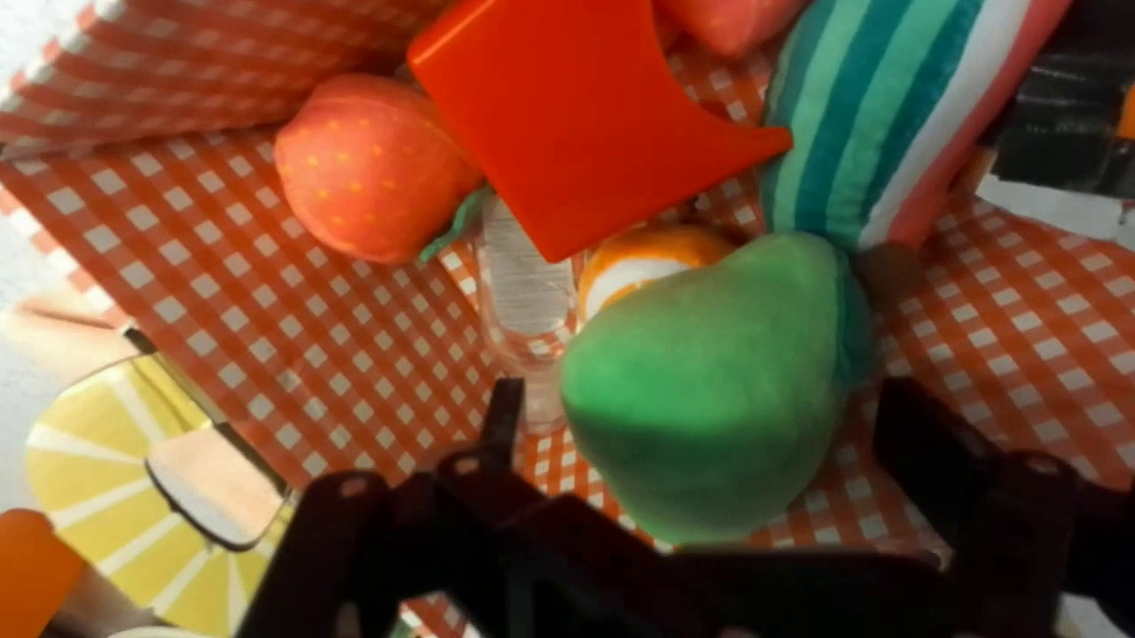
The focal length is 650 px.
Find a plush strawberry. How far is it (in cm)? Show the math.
Location: (368, 168)
Edges: (305, 102), (437, 234)
Span in pixels = √((437 - 305)² + (234 - 102)²) = 187 px
Real span ≈ 4.7 cm
Distance from the camera = focal length × real span / span in pixels = 650 × 4.7 / 187 = 16.3 cm
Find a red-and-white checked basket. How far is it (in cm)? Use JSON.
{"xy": [292, 354], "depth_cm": 17.4}
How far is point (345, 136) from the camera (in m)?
0.161
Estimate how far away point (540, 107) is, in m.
0.145
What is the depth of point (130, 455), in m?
0.149
